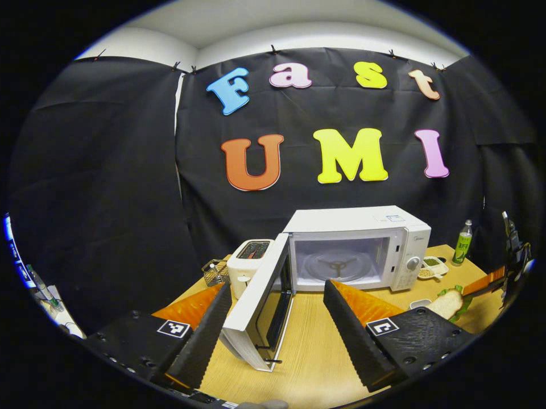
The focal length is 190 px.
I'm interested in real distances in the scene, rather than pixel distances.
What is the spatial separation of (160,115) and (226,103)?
370 millimetres

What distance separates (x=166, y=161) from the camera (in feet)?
2.614

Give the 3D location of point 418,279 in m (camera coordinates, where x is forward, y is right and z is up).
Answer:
(0.416, 0.489, -0.290)

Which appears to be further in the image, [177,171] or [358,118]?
[177,171]

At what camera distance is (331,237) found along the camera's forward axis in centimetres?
41.9

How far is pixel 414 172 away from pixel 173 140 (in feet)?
4.178

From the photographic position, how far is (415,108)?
620 mm

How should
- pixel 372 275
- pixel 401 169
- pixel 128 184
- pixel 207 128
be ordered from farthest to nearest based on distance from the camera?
pixel 207 128 → pixel 401 169 → pixel 128 184 → pixel 372 275

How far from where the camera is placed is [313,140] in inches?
31.18

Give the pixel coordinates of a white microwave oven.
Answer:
[357, 247]

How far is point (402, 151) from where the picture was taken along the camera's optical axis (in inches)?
28.01

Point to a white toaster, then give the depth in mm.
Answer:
[249,258], 489 mm

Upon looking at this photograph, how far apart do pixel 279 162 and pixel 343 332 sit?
80.9 centimetres

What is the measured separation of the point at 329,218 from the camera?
0.538 m

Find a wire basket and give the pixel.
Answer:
[215,271]

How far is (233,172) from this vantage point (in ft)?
2.805

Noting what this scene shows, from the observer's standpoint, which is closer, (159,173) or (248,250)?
(248,250)

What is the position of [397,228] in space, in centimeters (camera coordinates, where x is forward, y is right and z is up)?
(38.4, 31.8, -7.0)

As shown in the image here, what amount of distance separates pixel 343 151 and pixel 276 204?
42.7cm

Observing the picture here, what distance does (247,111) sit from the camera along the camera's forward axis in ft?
2.668
